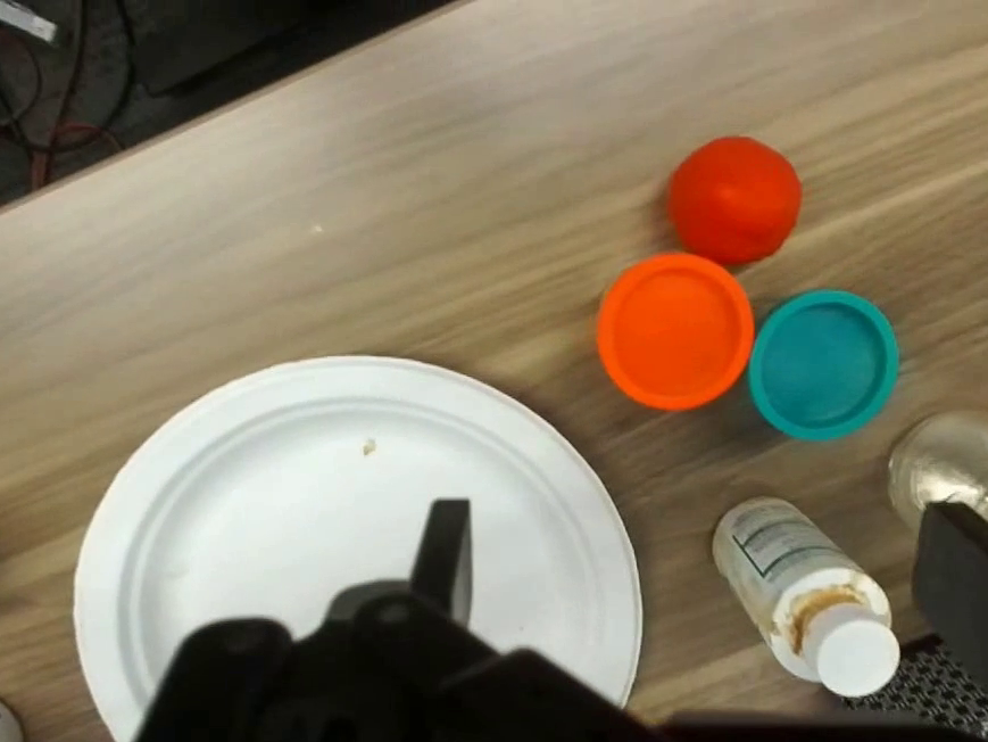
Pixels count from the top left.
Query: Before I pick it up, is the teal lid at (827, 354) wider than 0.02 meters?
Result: Yes.
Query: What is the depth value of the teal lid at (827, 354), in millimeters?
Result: That's 281 millimeters.
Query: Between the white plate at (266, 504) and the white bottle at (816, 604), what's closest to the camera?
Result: The white bottle, I think.
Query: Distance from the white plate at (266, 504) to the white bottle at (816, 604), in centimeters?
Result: Straight line: 20.8 centimeters.
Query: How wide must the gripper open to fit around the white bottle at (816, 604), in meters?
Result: Roughly 0.039 meters.
